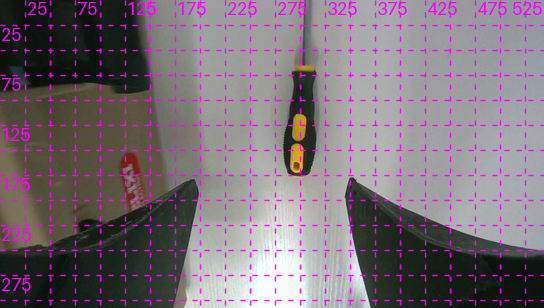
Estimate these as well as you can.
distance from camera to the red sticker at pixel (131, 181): 9.4in
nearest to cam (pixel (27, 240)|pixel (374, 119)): Pixel (27, 240)
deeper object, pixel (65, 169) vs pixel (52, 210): Pixel (65, 169)
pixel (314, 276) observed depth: 13.3in
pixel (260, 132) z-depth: 10.9in
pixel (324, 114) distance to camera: 10.4in
